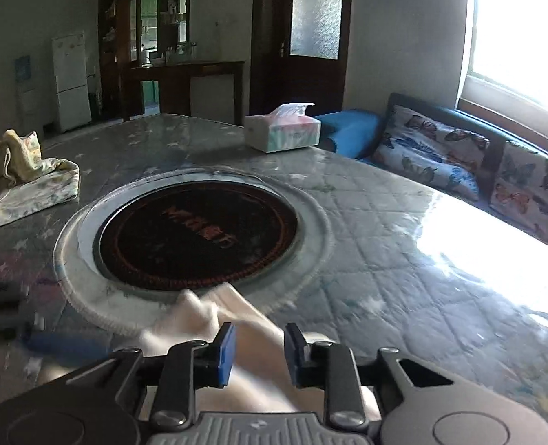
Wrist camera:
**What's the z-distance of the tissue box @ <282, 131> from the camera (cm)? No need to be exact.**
Looks like 53 cm.

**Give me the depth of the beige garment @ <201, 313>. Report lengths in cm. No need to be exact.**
It's about 18 cm away.

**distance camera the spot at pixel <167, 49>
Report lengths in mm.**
2252 mm from the camera.

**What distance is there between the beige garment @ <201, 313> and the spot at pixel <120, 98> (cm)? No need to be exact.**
Straight line: 439 cm.

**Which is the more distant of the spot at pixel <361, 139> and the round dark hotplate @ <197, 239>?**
That would be the spot at pixel <361, 139>.

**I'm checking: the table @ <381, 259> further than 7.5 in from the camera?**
Yes.

